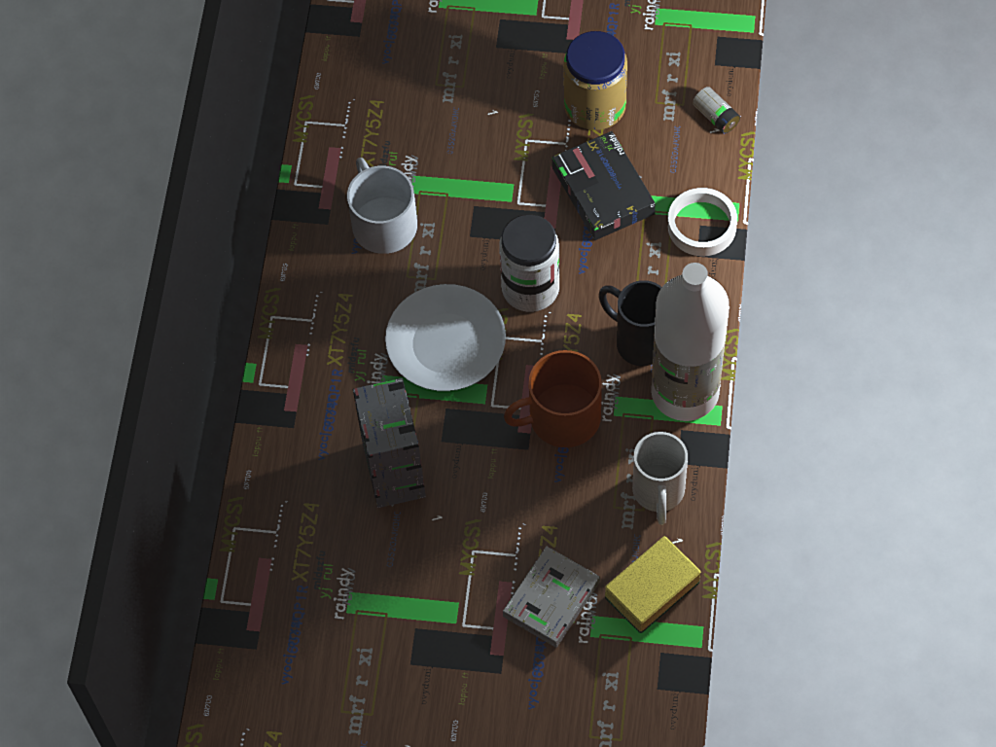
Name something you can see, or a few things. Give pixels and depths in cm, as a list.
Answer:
- mug [633,319]: 328.7 cm

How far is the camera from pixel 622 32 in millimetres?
3507

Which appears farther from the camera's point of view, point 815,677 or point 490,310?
point 815,677

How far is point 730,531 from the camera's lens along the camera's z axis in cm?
392.9

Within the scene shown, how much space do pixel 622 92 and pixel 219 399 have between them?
68.0cm

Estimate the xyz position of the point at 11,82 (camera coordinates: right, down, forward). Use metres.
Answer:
(-0.841, -0.503, 4.346)

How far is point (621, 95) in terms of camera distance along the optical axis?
11.105ft

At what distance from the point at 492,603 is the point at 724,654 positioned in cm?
80.4

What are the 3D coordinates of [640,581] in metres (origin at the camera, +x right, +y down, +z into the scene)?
(0.176, 0.256, 3.098)

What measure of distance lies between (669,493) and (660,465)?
0.255ft

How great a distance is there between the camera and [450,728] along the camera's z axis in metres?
3.06

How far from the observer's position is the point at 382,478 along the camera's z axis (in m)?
3.12

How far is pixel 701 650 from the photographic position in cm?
309.3

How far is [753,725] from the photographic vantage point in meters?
3.79

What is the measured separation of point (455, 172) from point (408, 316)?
9.28 inches

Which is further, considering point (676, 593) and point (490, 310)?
point (490, 310)

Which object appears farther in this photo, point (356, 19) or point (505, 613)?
point (356, 19)

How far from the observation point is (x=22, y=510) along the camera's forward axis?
3.98m
